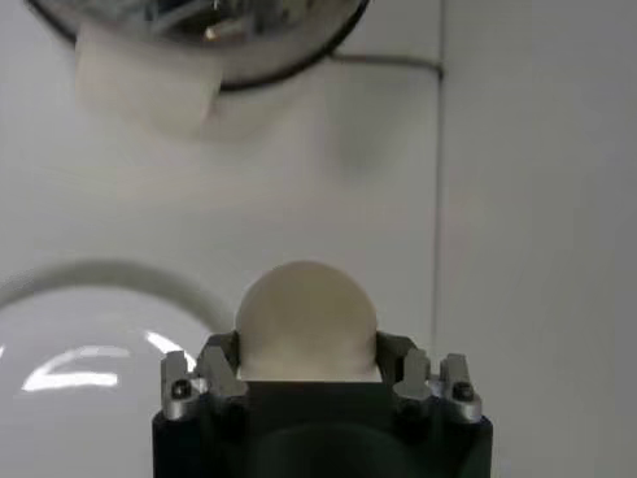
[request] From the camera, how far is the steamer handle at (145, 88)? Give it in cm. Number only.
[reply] 25.8
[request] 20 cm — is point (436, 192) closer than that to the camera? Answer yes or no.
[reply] No
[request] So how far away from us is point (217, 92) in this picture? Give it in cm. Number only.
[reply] 27.7
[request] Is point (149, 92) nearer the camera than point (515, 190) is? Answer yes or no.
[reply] Yes
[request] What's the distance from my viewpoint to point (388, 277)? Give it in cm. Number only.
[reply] 50.8
